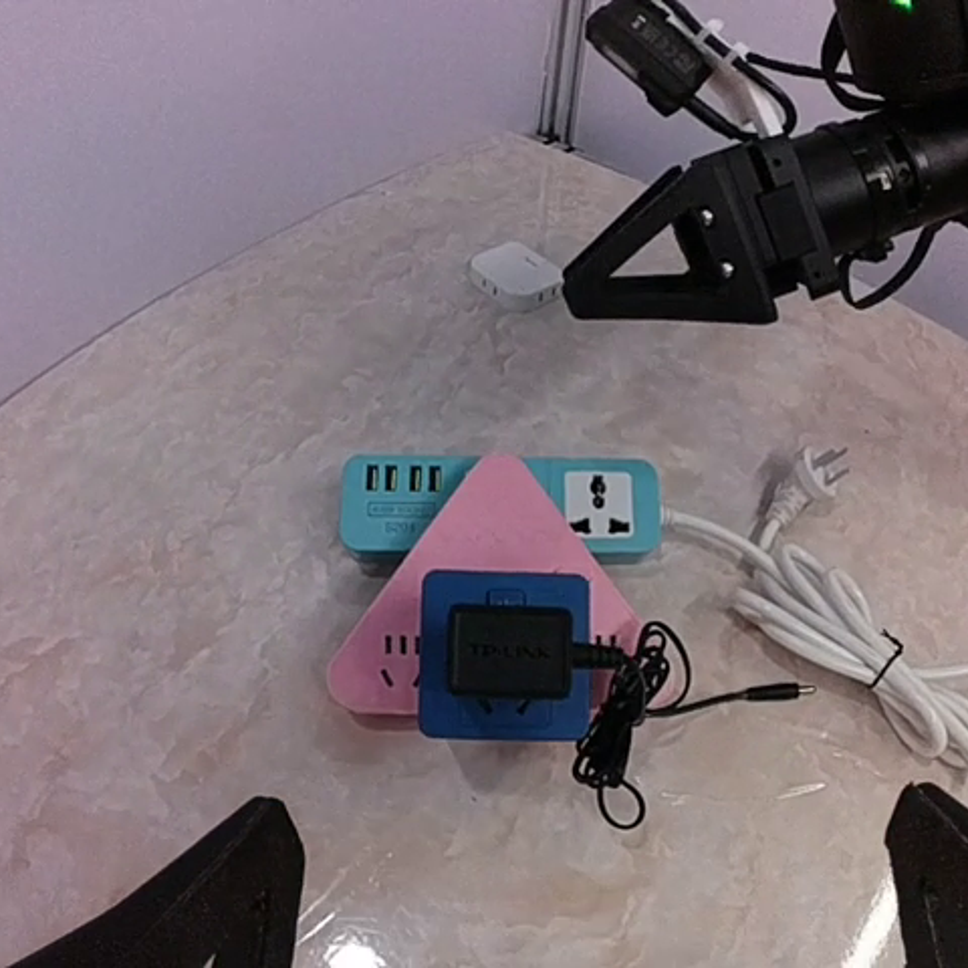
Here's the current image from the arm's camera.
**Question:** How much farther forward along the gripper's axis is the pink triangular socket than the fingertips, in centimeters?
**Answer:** 20.8 cm

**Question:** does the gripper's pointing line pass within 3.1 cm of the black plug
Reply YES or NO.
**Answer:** NO

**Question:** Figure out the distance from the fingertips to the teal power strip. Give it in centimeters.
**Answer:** 26.6 cm

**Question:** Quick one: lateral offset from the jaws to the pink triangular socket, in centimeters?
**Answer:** left by 4.0 cm

